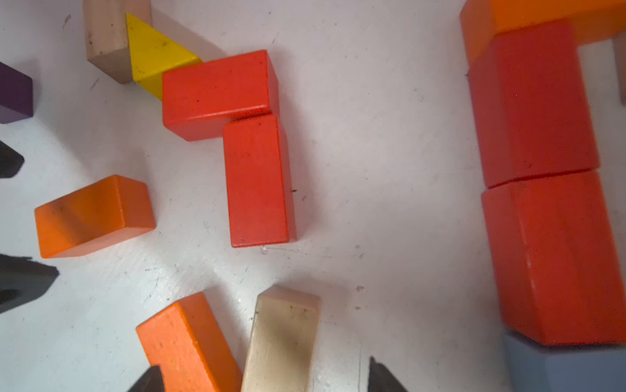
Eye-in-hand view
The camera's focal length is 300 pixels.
what depth is the spot at (88, 134) at
Round it. Write numbers in words.
Answer: Nineteen centimetres
How much distance lies between the wedge near (152, 54) and the spot at (88, 134), point to point? Round it. Write numbers in words.
Answer: Eight centimetres
Say which is nearer to the lens: the wedge near (152, 54) or the spot at (299, 355).
Answer: The spot at (299, 355)
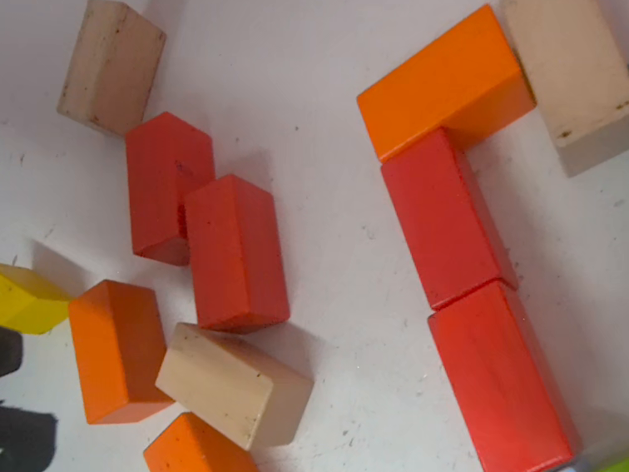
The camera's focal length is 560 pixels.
what depth is the spot at (507, 195) at
Round it. Write numbers in words.
Answer: Twenty-two centimetres
How much distance lies between the orange corner brick near (446, 80) and the plain wood brick near (576, 77), point to point? Round it. Write numbers in words.
Answer: Five centimetres
Say which is nearer to the lens: the spot at (128, 298) or the plain wood brick near (576, 77).
Answer: The plain wood brick near (576, 77)
